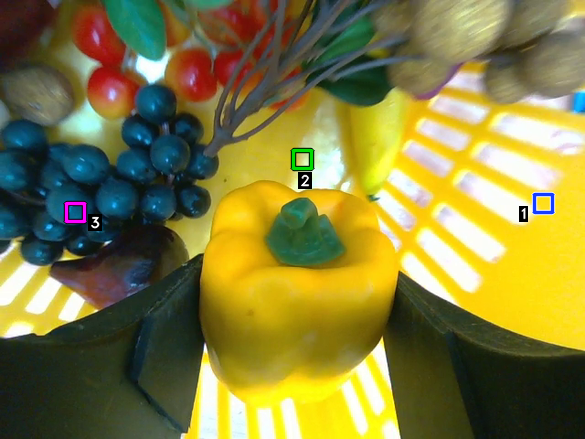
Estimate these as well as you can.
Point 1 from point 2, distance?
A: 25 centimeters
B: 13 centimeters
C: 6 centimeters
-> B
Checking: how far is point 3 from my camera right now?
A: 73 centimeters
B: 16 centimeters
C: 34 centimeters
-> B
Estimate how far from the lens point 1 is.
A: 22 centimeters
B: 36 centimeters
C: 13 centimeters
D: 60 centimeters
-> C
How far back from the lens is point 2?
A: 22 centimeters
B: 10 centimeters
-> A
